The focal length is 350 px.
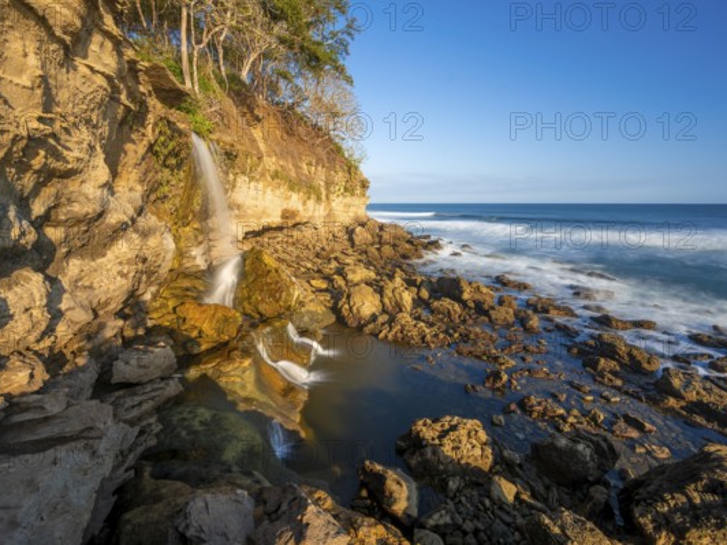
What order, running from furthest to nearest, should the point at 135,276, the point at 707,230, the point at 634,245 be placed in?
the point at 707,230 > the point at 634,245 > the point at 135,276

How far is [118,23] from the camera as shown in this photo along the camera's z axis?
821 centimetres

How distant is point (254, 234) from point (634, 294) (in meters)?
22.7

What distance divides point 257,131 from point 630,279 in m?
26.5

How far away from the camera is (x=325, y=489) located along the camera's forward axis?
6.36 metres

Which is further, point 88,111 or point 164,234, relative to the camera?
point 164,234

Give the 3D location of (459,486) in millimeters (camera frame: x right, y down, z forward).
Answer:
(1765, 3915, 6403)

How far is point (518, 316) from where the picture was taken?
645 inches

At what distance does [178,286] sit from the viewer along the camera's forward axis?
1105 centimetres

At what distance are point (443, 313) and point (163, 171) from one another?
12.2 m

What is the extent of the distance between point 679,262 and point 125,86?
1458 inches

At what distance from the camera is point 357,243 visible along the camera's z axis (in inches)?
1080

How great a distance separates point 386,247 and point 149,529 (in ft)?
81.1

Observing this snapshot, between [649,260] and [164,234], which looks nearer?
[164,234]

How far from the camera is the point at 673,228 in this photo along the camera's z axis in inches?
2079

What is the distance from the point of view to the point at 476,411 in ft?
31.3

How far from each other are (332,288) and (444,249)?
2037cm

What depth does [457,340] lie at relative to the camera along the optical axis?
13.8 metres

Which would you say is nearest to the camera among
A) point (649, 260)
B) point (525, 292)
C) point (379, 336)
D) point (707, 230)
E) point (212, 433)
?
point (212, 433)

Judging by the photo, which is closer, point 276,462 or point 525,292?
point 276,462

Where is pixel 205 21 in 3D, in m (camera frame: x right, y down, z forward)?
(-7.34, -11.73, 16.61)

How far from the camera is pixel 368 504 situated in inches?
235

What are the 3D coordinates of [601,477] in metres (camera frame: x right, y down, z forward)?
(4.79, 4.11, 6.98)
